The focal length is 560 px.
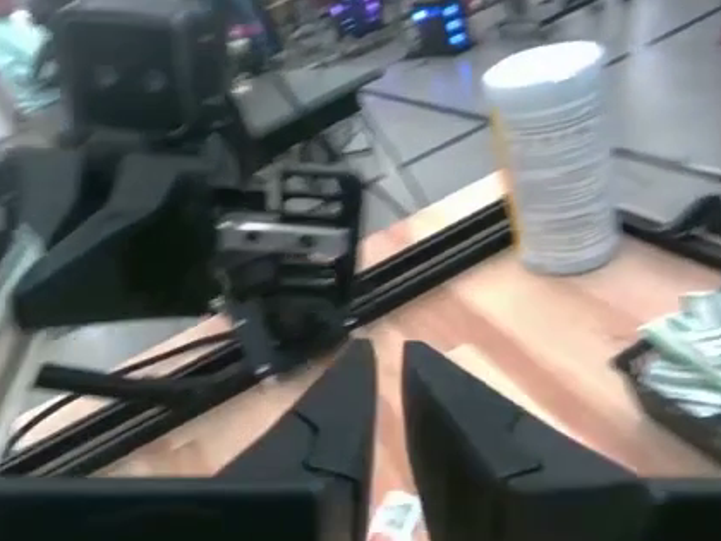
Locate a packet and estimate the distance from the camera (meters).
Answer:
(390,528), 0.415 meters

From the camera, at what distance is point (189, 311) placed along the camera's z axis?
0.20 meters

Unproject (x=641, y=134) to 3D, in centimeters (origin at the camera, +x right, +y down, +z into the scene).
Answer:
(131.8, -64.0, 266.7)

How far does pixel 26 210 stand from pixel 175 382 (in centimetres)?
44.8

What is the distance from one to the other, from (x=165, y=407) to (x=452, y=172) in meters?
2.52

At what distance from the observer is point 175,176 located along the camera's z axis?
7.27 inches

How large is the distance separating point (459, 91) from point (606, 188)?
3.64 metres

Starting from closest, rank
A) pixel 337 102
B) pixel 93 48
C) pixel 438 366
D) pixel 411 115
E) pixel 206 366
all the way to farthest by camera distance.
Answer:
pixel 438 366
pixel 93 48
pixel 206 366
pixel 337 102
pixel 411 115

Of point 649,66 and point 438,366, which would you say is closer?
point 438,366

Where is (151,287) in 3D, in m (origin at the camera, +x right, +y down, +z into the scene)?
(-0.070, 0.006, 0.184)

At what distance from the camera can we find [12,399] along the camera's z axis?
5.05 inches

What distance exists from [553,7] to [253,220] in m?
5.18

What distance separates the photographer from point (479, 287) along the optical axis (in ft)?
2.06

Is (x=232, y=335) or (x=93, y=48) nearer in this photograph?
(x=93, y=48)

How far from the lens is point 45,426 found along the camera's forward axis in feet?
2.07

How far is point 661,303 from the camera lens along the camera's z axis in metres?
0.52

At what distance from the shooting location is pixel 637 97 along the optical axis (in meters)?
3.02

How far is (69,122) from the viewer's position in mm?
207
